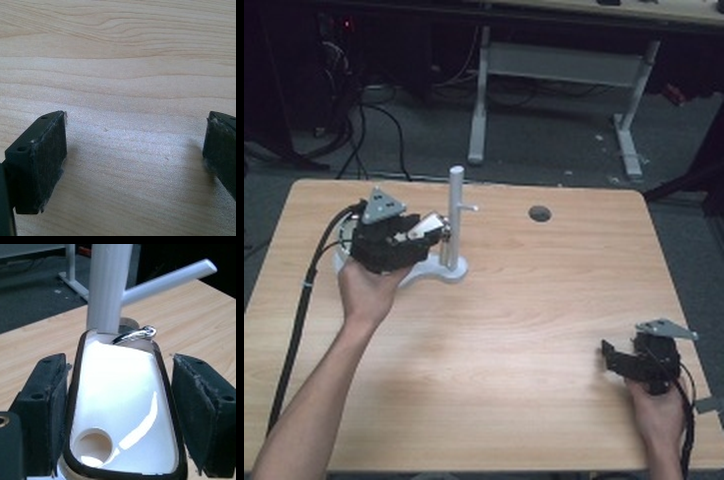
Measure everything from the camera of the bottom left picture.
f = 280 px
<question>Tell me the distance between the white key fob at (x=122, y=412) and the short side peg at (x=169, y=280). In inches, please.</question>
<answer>3.2 in</answer>
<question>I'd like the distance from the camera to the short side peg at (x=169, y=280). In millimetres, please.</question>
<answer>139 mm</answer>
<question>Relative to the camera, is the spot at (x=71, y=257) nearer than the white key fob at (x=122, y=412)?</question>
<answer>no</answer>
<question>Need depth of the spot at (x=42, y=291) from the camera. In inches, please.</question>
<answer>68.2 in</answer>
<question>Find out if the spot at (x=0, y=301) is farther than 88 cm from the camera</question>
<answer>yes</answer>
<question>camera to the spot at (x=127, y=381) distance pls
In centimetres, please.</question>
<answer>9.3 cm</answer>
